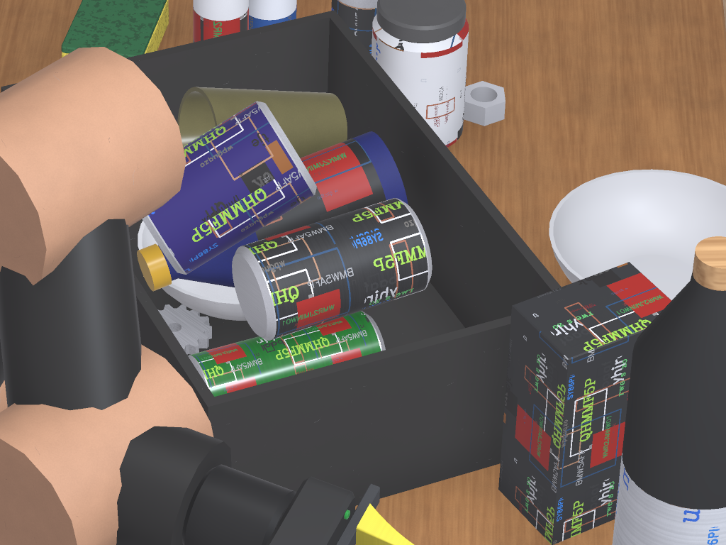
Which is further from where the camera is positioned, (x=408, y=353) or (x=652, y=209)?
(x=652, y=209)

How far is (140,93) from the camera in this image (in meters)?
1.66

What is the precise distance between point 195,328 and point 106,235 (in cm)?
52.5

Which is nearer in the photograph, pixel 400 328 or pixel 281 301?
pixel 281 301

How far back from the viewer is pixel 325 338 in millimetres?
2095

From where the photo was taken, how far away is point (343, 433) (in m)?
2.00

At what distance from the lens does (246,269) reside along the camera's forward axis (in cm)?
206.9

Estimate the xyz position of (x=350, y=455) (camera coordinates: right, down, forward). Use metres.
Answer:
(-0.008, 0.119, 2.016)

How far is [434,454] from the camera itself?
2050 mm

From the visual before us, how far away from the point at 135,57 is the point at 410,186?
8.63 inches

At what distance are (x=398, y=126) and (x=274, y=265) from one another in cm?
20.5

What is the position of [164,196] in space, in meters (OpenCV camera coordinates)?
(-0.108, -0.041, 1.683)

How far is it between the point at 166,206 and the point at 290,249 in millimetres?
87

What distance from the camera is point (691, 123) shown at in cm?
240.3

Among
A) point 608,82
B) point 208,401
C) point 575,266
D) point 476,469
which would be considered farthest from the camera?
point 608,82

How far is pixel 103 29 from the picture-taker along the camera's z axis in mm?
2425

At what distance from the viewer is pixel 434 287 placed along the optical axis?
2.23 meters
